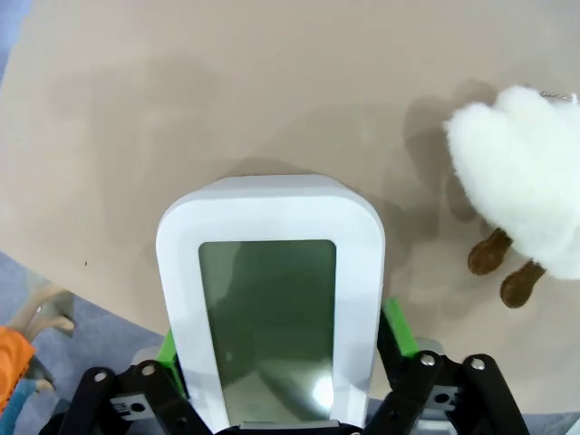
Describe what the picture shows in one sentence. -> A black gripper with green fingertips is around a white device with a rounded frame and a greenish-grey screen, above a beige surface where a fluffy white toy with brown feet lies to the right.
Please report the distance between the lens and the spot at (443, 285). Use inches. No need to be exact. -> Around 6 inches
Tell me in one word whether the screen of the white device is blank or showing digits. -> Blank
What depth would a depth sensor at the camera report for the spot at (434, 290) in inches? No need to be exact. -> Around 6 inches
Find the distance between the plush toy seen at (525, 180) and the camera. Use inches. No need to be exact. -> Around 4 inches
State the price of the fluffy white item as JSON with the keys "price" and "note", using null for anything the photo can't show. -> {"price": null, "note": "The price can't be told from the photo."}
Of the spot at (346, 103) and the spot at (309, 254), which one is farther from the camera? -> The spot at (346, 103)
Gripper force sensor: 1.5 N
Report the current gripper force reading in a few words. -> 1.5 N
